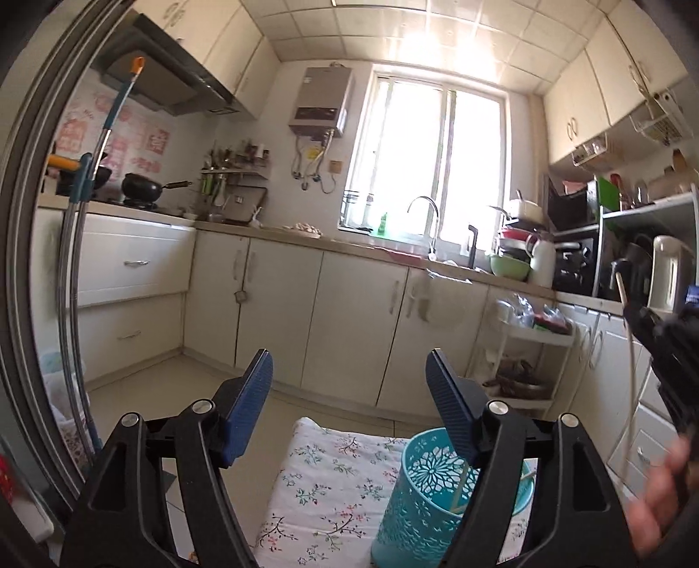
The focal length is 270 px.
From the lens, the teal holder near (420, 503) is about 142 millimeters away.
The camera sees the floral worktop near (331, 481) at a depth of 303 millimeters.
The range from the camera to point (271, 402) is 1136 millimeters.
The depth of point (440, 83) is 1586 millimeters.
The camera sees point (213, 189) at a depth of 1593 millimeters.
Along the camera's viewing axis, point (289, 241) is 1173 millimeters out.
